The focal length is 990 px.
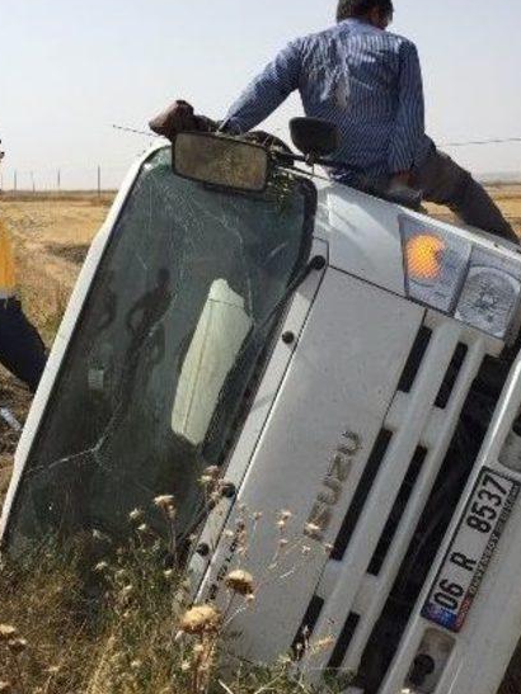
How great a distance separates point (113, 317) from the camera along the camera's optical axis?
3589 millimetres

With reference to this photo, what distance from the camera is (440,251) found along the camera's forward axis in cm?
339

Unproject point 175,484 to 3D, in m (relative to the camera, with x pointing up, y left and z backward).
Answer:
(-0.47, 0.29, -3.46)

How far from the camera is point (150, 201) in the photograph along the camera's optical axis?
368cm

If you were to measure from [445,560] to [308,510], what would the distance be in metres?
0.47

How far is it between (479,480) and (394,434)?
31 cm

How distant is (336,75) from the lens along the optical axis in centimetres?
422

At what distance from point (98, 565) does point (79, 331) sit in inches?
34.2

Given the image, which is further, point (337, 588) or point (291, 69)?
point (291, 69)

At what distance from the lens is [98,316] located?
3.60 meters

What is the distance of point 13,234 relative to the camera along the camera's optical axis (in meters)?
28.7

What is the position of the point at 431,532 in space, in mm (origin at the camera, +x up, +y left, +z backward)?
(-624, -576, -3369)

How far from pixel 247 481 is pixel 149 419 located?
19.0 inches

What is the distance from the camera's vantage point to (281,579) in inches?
125

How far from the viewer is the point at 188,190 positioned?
364 cm

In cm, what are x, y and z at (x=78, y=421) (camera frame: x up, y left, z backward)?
(-27, 65, -358)

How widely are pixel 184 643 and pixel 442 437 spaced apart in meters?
1.05

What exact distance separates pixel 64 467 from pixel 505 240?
7.37 ft

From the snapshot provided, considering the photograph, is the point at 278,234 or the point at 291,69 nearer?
the point at 278,234

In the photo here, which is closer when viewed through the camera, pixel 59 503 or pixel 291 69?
pixel 59 503

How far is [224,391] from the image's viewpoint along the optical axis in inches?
134
